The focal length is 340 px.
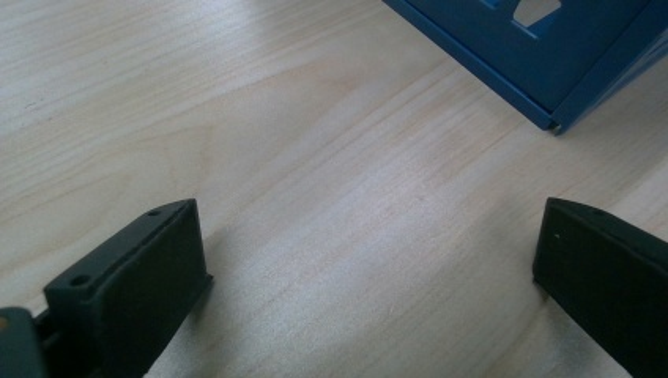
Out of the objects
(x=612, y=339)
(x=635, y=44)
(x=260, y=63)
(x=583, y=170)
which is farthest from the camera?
(x=260, y=63)

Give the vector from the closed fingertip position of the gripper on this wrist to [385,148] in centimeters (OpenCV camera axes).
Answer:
(0.8, -2.2, 0.8)

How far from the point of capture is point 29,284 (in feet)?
0.329

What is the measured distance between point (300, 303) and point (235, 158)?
2.15 inches

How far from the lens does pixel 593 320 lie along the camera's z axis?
7.0cm

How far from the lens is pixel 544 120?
0.121 m

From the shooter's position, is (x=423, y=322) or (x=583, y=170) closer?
(x=423, y=322)

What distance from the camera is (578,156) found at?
119 mm

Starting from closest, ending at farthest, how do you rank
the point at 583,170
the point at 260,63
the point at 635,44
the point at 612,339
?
the point at 612,339, the point at 635,44, the point at 583,170, the point at 260,63

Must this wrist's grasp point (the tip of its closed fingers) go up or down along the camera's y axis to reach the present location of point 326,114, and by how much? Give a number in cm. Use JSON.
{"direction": "up", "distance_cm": 3.6}

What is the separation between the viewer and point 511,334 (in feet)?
0.308

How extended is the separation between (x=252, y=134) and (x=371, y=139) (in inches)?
1.68

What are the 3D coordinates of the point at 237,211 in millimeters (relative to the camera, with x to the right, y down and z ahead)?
(-31, 7, 111)

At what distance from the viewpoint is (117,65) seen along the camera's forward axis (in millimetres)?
140

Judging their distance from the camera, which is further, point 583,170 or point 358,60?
point 358,60

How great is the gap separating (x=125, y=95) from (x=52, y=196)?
0.149ft

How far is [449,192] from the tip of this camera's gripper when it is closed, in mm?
29

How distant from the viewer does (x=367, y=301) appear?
9.8 cm

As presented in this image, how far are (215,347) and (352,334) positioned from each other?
3.7 centimetres

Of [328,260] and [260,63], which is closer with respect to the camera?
[328,260]

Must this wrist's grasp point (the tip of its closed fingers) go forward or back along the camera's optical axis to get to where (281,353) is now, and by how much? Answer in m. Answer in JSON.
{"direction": "back", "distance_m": 0.022}

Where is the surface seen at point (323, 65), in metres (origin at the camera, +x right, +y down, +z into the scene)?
(-0.004, -0.051, 0.139)

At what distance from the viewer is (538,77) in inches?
4.55

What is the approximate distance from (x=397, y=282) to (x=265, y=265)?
0.040 m

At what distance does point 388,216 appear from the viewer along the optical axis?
4.32 inches

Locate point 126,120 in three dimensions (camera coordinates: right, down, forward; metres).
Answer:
(-0.077, -0.026, 0.127)

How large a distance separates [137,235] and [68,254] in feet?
0.184
